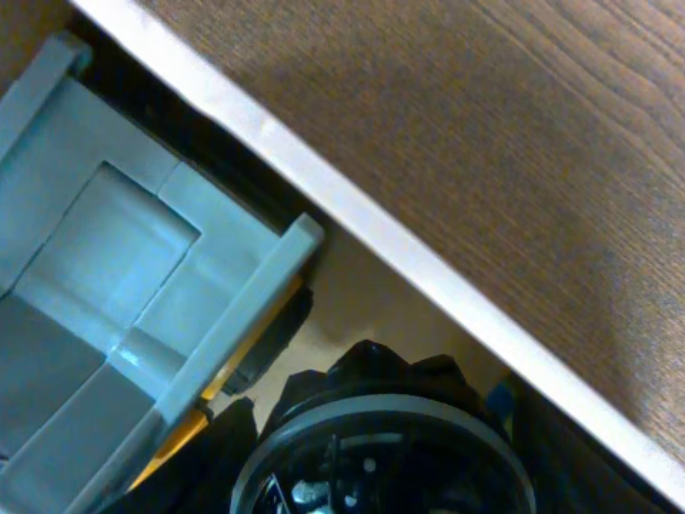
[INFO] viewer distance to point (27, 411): 67 millimetres
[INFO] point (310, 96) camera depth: 132 millimetres
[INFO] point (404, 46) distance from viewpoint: 131 millimetres
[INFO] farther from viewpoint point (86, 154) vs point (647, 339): Point (647, 339)
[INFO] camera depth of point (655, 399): 143 millimetres
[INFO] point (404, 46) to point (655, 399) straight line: 135 millimetres
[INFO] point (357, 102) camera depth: 132 millimetres
